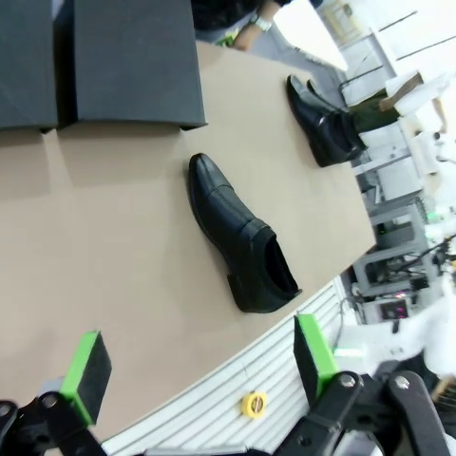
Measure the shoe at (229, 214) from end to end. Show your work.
Actual span ≈ 26.7 cm
Endpoints: (201, 154), (275, 310)
Span in pixels = √((275 − 201)² + (310 − 154)²) = 173 px
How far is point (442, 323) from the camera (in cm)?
71.1
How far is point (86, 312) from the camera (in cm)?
39.1
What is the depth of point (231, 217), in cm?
50.3
